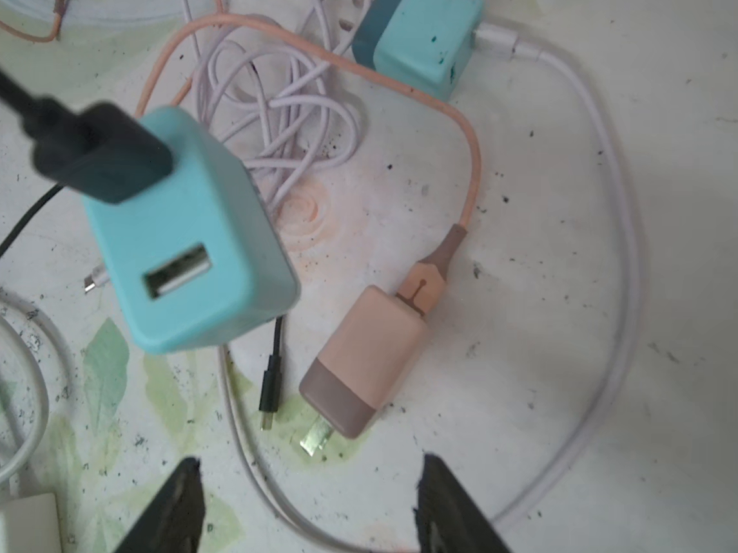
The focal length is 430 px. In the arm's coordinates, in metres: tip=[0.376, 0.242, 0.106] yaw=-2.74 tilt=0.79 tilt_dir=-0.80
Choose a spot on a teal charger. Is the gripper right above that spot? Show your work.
Teal charger: pixel (197, 239)
Going straight down, the gripper lands at: (362, 437)
Gap right in the image ≈ -0.007 m
Gap up in the image ≈ 0.043 m
Image right, in the arm's axes = (cos(yaw), sin(yaw)) = (cos(-2.74), sin(-2.74)) = (-0.920, -0.391)
Image up, in the arm's axes = (-sin(yaw), cos(yaw)) = (0.391, -0.920)
Move = gap right × image right + gap up × image up = -0.007 × (-0.920, -0.391) + 0.043 × (0.391, -0.920) = (0.023, -0.037) m
New position = tip + move = (0.376, 0.242) + (0.023, -0.037) = (0.399, 0.205) m
Distance to move = √(0.023² + (-0.037)²) = 0.044 m
Lined up (within 0.02 m)? 0.044 ≥ 0.02, so no
